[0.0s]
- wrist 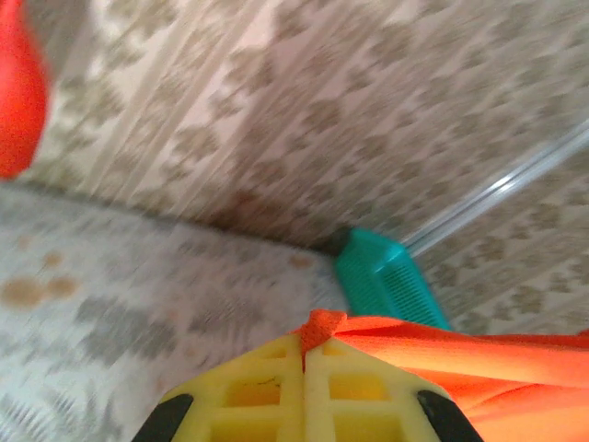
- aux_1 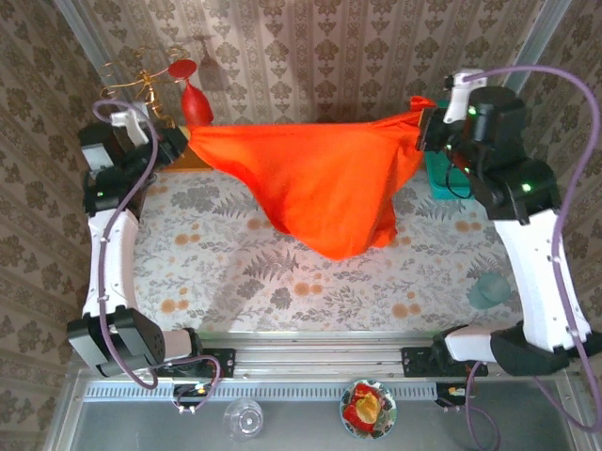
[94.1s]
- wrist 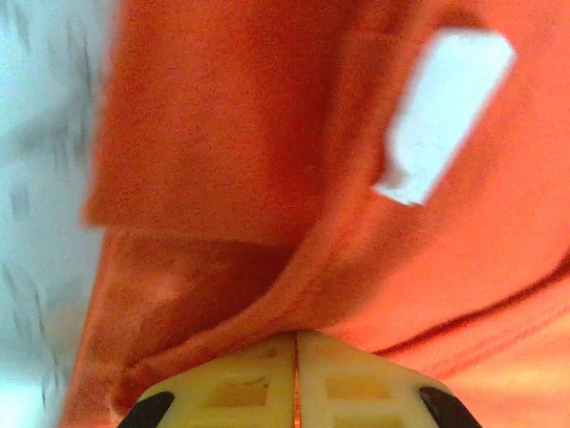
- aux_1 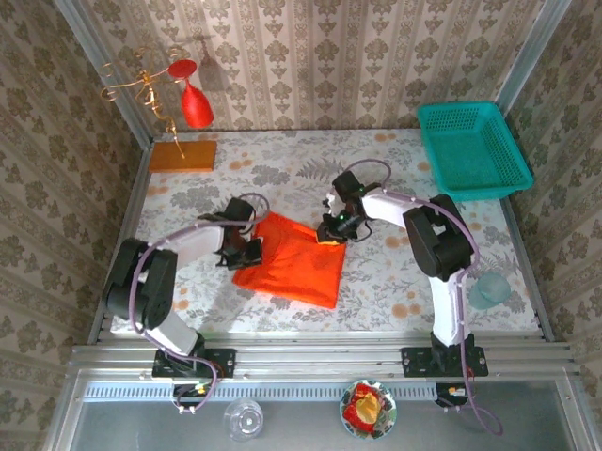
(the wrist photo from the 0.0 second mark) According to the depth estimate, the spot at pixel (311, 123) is 558mm from the camera.
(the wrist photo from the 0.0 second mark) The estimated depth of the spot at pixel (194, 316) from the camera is 532mm.
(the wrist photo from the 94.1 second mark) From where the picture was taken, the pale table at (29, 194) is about 70mm away.
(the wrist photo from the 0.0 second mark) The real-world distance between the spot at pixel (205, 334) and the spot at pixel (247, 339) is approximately 75mm.
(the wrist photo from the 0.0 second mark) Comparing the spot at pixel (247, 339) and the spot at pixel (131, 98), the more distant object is the spot at pixel (247, 339).
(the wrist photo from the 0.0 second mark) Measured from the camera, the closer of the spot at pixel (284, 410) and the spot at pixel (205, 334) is the spot at pixel (284, 410).
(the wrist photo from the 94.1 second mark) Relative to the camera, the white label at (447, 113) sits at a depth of 74mm.
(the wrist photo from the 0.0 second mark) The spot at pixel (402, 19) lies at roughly 461mm from the camera.
